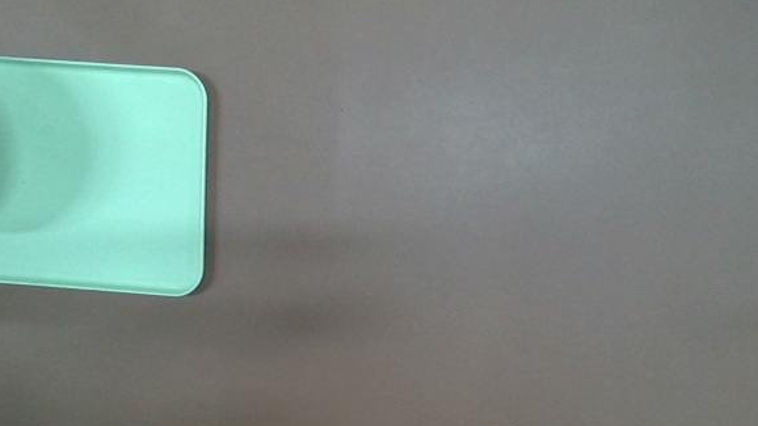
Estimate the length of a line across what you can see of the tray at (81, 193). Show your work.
Actual size: about 26.7 cm
Edges: (70, 287), (84, 64)
Size in the image = sqrt((84 - 70)^2 + (287 - 64)^2) = 223 px
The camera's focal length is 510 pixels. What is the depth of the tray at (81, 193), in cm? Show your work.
Depth = focal length * actual size / size in the image = 510 * 26.7 / 223 = 61.1 cm
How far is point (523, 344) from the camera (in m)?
0.613
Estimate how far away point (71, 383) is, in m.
0.646
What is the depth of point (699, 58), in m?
0.556
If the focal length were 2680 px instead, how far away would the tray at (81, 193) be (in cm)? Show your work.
Depth = focal length * actual size / size in the image = 2680 * 26.7 / 223 = 320.9 cm
